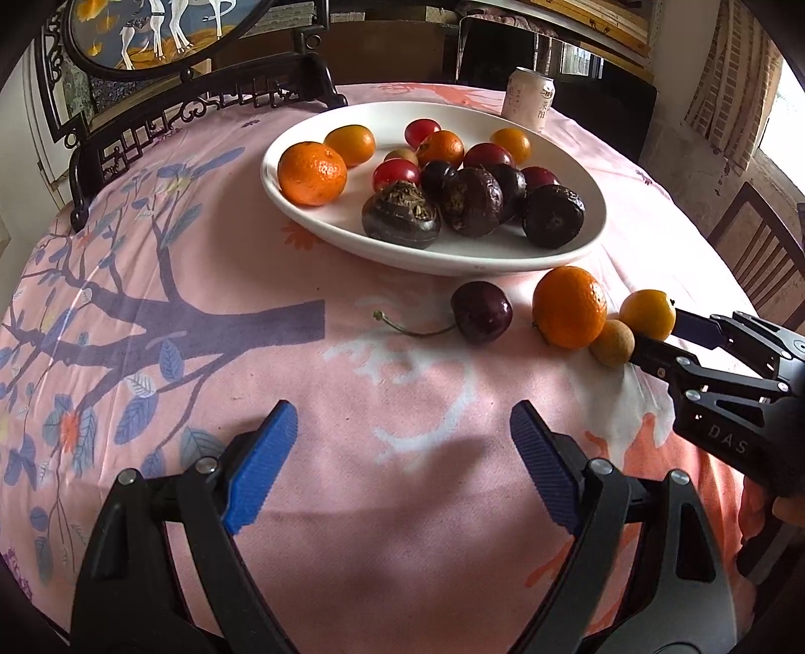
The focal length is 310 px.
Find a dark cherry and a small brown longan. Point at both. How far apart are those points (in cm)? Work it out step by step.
Dark cherry: pixel (482, 312), depth: about 13.0 cm
Small brown longan: pixel (611, 342), depth: about 13.2 cm
Offset in the image plane: about 7.4 cm
Depth offset = 13.2 - 13.0 = 0.2 cm
Distance = sqrt(offset in the image plane^2 + depth offset^2) = sqrt(7.4^2 + 0.2^2) = 7.4 cm
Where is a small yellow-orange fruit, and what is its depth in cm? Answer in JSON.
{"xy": [647, 313], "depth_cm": 13.0}
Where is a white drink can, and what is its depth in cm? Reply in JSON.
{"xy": [530, 98], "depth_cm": 30.1}
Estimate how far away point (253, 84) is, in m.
0.29
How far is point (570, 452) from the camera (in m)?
0.08
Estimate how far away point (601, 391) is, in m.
0.13
